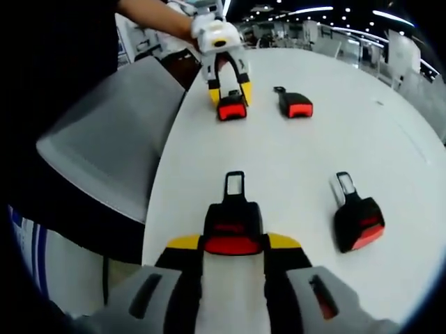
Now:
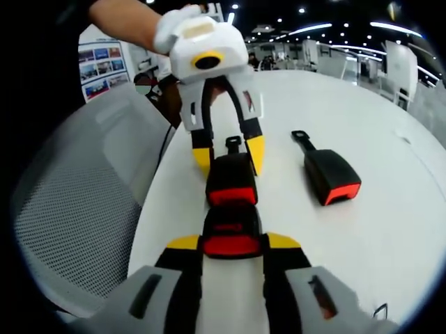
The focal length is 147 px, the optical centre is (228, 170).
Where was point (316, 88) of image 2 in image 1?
[305, 63]
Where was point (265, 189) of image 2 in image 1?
[253, 112]
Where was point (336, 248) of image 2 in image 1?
[299, 138]
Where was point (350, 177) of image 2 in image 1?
[305, 101]
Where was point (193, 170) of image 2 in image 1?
[206, 106]
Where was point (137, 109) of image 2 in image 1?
[158, 75]
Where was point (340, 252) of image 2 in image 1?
[302, 140]
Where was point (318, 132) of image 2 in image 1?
[294, 88]
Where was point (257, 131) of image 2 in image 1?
[247, 80]
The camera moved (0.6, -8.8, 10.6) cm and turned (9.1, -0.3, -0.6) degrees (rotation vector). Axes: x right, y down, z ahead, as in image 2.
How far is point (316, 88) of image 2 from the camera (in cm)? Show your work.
Same point in image 1: (305, 63)
Lens distortion: too large to triangulate
Depth by eye ≈ 50.6 cm
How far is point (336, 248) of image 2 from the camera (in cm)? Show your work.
Same point in image 1: (299, 138)
Lens distortion: too large to triangulate
Depth by eye ≈ 9.4 cm
